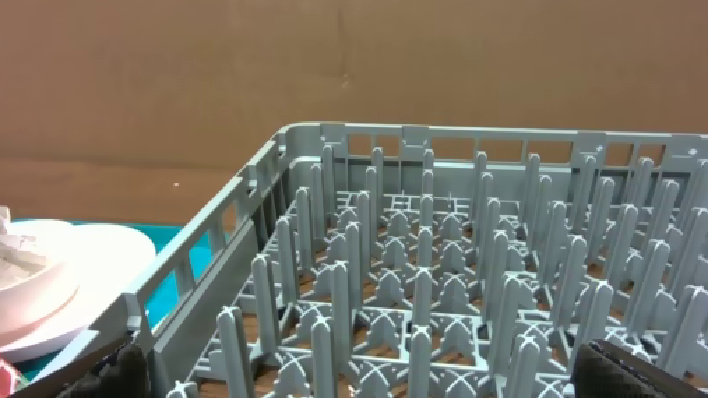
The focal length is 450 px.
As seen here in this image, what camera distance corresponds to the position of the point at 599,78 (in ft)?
1.732

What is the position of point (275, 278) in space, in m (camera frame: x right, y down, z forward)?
(-0.065, 0.066, 0.380)

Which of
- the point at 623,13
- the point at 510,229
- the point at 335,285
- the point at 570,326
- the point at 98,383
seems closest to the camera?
the point at 98,383

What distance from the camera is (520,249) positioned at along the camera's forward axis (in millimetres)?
437

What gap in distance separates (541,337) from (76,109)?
0.700 metres

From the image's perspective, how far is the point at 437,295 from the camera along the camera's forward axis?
38.1 centimetres

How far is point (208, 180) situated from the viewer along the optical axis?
642 millimetres

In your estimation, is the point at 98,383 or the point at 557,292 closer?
the point at 98,383

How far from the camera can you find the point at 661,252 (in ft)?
1.009

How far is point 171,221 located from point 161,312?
251 millimetres

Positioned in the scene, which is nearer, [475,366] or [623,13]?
[475,366]

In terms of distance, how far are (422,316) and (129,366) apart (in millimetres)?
259

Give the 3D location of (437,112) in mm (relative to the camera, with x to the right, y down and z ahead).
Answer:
(108, -111, 580)

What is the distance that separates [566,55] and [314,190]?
13.16 inches

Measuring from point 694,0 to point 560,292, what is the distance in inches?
15.14

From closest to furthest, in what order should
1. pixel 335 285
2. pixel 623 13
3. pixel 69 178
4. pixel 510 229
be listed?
pixel 335 285 < pixel 510 229 < pixel 623 13 < pixel 69 178

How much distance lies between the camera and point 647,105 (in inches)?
20.87

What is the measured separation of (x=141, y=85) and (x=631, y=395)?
27.32 inches

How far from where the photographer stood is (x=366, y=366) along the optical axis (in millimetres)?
299

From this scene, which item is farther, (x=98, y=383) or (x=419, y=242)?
(x=419, y=242)

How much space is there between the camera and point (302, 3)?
55.5cm

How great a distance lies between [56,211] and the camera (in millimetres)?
569

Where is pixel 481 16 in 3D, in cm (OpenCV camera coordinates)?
(14.9, -21.4, 52.4)
